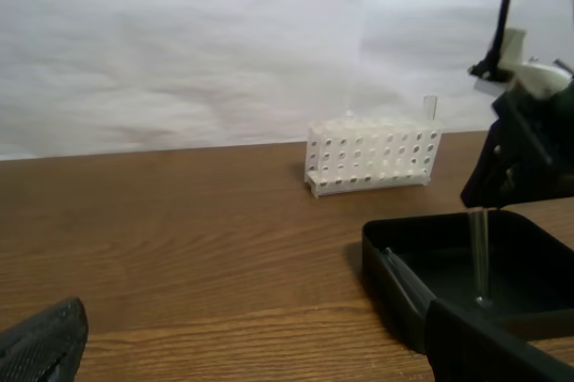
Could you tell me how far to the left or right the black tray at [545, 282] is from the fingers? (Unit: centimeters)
right by 27.4 centimeters

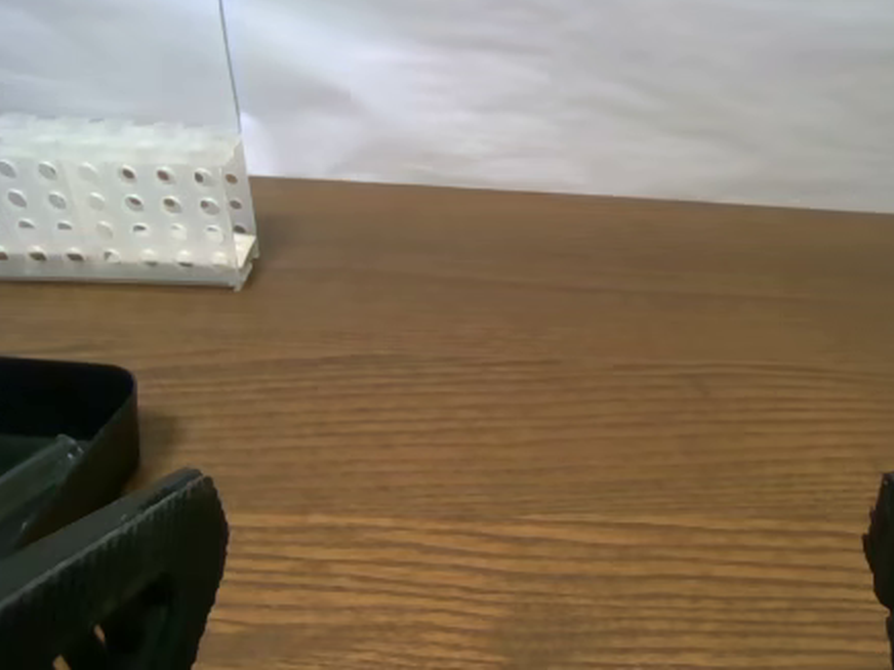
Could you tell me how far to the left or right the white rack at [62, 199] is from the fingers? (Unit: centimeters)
left by 30.1 centimeters

